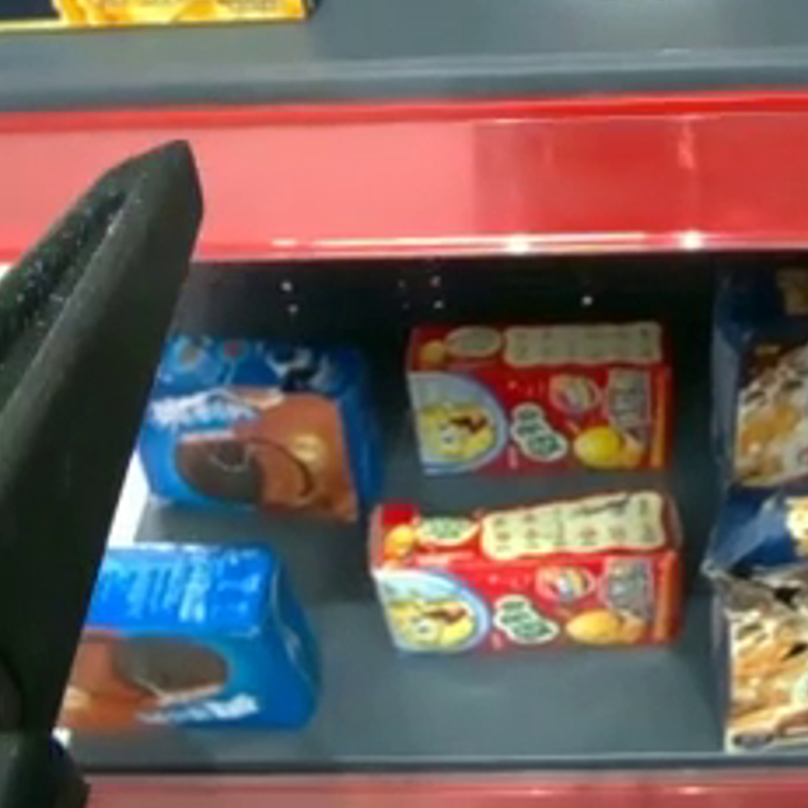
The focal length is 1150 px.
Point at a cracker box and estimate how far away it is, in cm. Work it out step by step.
Location: (533, 575)
Edges: (376, 582), (676, 565)
Apparent span = sqrt((676 - 376)**2 + (582 - 565)**2) = 300 px
True span ~ 14.8 cm
Depth = focal length * true span / apparent span = 1150 * 14.8 / 300 = 56.7 cm
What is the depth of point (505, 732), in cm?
57.3
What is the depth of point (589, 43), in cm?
30.4
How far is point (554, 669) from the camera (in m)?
0.594
